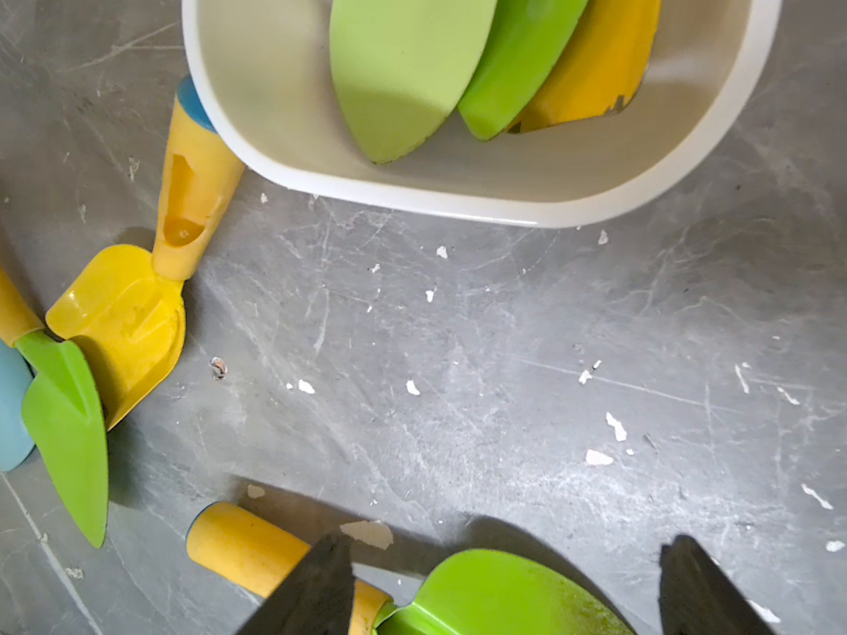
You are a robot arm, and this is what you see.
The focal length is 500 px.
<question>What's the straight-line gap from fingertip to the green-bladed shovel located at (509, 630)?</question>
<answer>11.6 cm</answer>
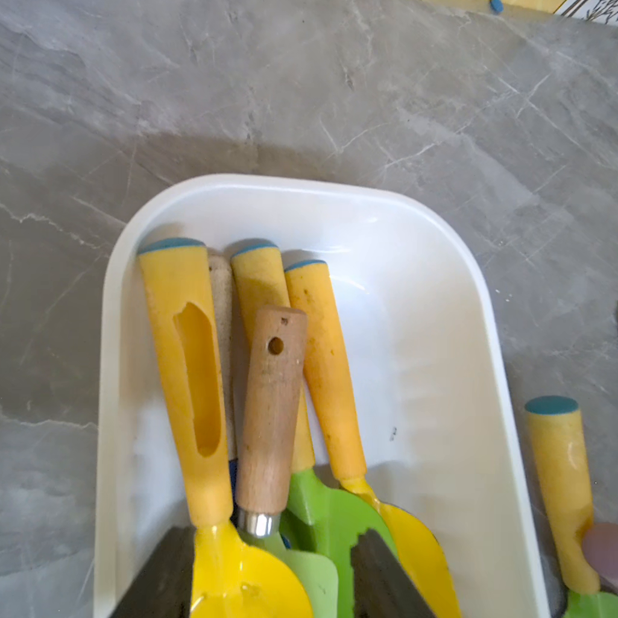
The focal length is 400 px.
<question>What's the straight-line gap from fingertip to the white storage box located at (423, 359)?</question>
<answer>14.8 cm</answer>
